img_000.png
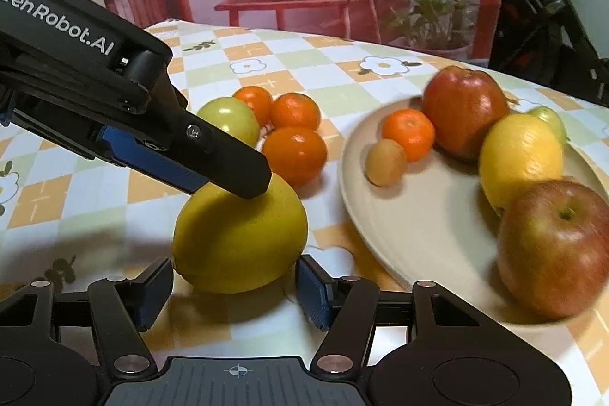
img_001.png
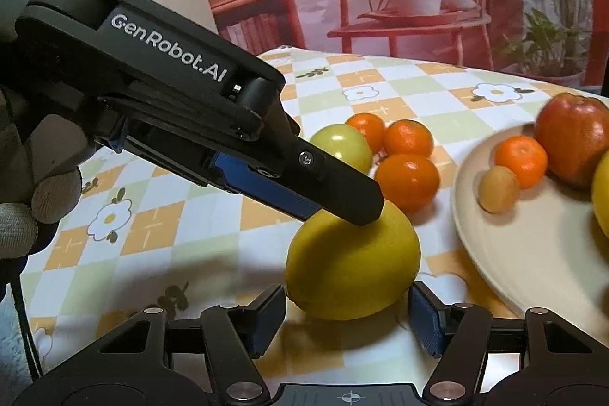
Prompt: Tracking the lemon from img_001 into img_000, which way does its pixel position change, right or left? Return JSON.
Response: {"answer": "left"}

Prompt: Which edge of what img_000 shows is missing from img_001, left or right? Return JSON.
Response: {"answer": "right"}

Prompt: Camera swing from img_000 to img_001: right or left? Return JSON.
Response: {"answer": "left"}

